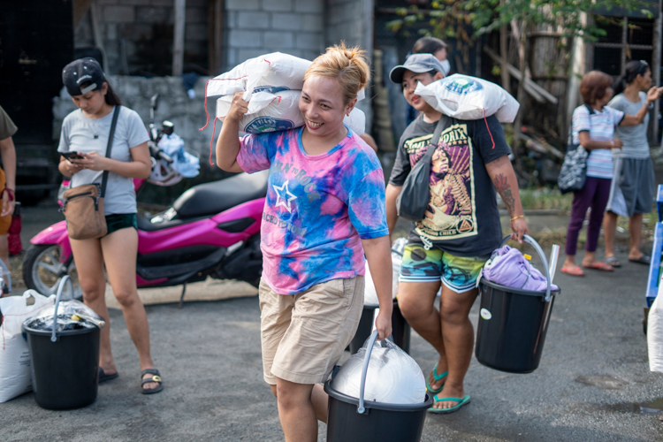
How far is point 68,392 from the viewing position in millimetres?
3332

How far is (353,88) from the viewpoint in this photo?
234 centimetres

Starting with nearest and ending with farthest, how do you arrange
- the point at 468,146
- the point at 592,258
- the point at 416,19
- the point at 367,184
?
the point at 367,184
the point at 468,146
the point at 592,258
the point at 416,19

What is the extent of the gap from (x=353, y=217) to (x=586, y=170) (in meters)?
4.61

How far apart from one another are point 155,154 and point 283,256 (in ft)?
9.16

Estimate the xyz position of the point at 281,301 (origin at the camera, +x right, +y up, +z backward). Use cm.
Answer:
(-20, -32, -249)

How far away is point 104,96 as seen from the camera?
3592 millimetres

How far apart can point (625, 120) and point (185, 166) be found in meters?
4.48

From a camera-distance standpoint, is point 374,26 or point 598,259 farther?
point 374,26

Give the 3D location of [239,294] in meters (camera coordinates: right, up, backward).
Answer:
(-0.86, -0.69, -5.78)

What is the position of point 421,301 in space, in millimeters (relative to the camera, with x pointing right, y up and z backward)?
(489, -441, -3367)

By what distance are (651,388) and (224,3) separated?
29.6ft

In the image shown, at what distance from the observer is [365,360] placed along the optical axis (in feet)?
7.36

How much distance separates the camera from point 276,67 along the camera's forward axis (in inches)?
92.3

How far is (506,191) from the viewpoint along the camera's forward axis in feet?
10.7

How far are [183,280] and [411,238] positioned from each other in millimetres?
2440

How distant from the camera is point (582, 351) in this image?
4.44 meters

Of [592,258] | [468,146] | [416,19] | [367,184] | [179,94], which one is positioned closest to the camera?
[367,184]

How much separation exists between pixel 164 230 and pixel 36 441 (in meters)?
2.40

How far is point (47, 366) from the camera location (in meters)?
3.31

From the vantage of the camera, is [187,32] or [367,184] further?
[187,32]

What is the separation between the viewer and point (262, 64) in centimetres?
235

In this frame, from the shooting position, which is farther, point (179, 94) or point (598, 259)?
point (179, 94)
